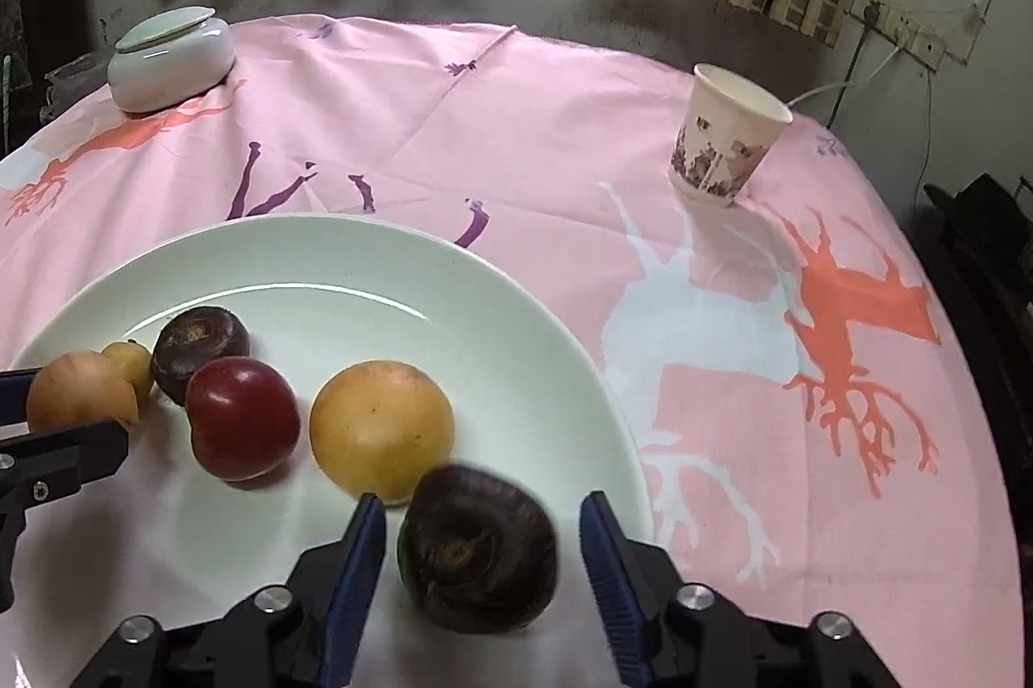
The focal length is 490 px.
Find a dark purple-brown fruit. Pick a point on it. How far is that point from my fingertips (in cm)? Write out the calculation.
Where the fingertips would meet: at (490, 516), depth ≈ 12.9 cm
Dark purple-brown fruit: at (477, 562), depth ≈ 11.1 cm
Forward = object depth - fingertip depth = 11.1 - 12.9 = -1.8 cm
Right of the fingertips ≈ -0.3 cm
Down from the fingertips ≈ 0.7 cm
Distance = √(forward² + right² + down²) = √((-1.8)² + (-0.3)² + 0.7²) = 2.0 cm
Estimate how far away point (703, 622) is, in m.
0.065
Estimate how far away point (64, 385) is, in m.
0.123
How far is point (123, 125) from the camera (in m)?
0.328
